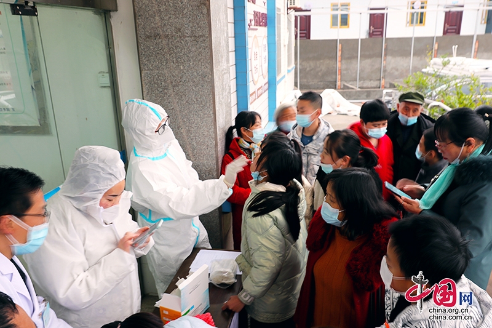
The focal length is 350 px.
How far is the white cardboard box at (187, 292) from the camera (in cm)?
164.6
